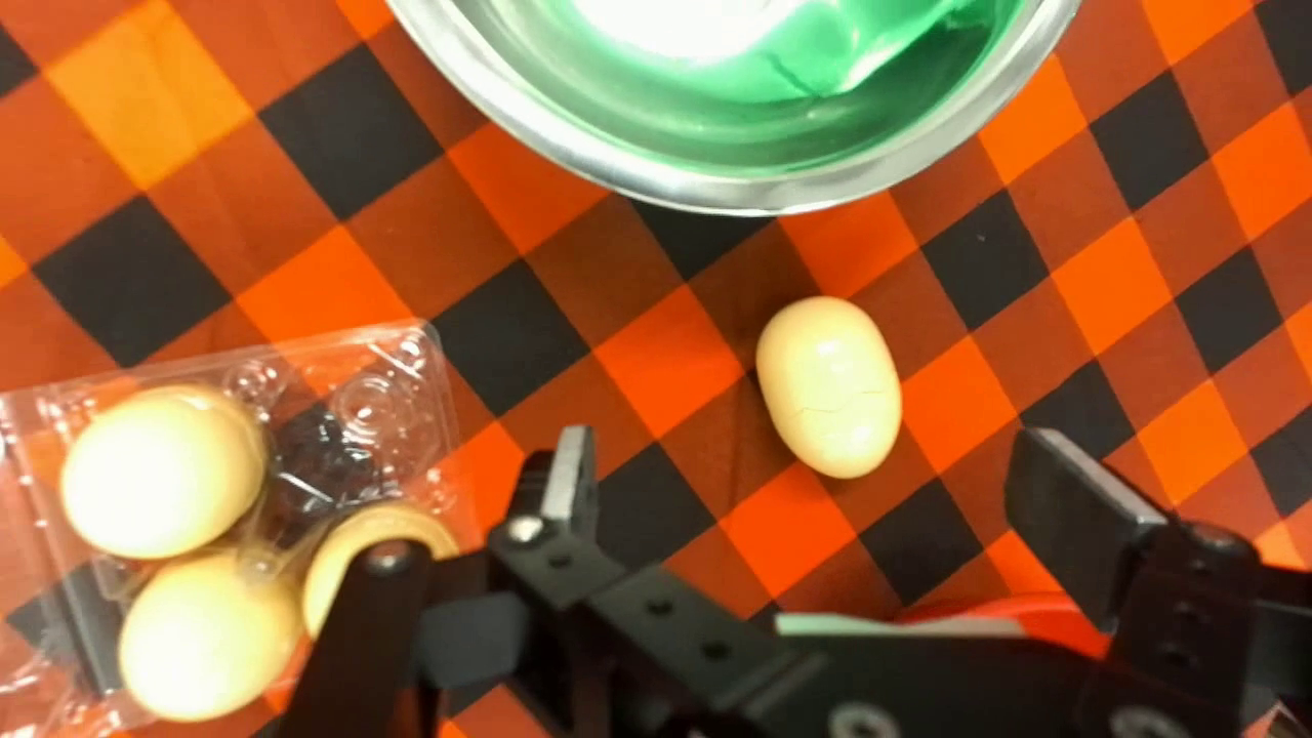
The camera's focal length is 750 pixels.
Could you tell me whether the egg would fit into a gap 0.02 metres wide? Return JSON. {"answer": false}
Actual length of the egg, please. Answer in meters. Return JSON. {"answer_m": 0.061}
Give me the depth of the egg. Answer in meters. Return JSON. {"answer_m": 0.236}
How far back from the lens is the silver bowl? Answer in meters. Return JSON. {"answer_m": 0.189}
